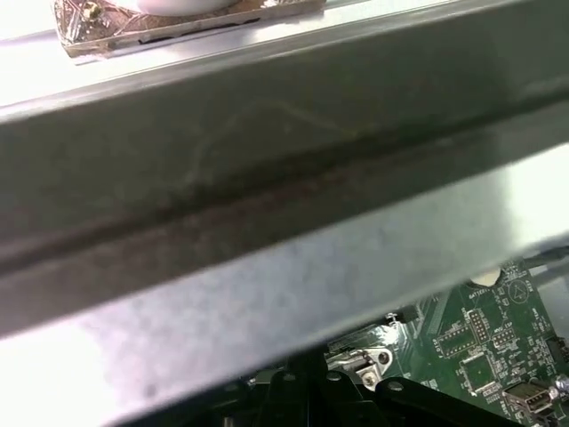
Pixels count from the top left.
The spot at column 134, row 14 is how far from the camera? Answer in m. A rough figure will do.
The depth is 0.20 m.
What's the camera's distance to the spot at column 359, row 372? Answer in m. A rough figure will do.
I'd say 0.16 m.
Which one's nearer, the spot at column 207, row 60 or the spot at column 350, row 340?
Looks like the spot at column 350, row 340.
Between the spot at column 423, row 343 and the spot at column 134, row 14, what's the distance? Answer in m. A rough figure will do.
~0.24 m
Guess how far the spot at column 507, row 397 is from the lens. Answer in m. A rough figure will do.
Approximately 0.18 m.
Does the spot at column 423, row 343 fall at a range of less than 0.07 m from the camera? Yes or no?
no
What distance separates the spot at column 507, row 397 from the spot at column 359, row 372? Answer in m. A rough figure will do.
It's about 0.08 m.
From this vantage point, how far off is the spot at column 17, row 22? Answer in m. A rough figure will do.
0.20 m or so.
